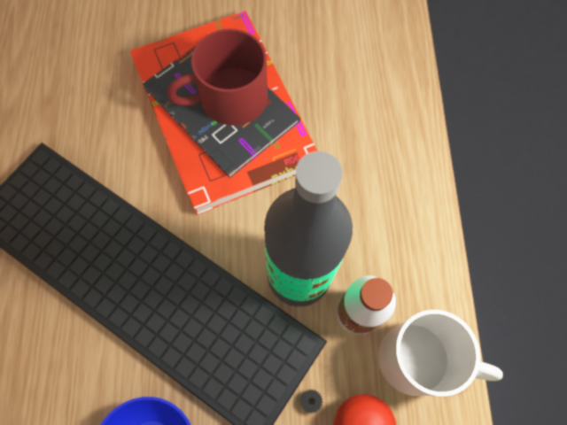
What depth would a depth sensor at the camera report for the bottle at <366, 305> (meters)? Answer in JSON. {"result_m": 0.486}
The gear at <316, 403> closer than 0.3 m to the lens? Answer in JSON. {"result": false}
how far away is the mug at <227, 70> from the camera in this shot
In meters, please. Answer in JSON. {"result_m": 0.669}
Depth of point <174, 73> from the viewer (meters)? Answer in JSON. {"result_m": 0.670}
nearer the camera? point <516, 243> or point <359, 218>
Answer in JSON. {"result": "point <359, 218>"}
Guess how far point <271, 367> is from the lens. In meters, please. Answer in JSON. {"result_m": 0.565}
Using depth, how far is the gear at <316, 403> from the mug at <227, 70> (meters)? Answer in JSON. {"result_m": 0.420}
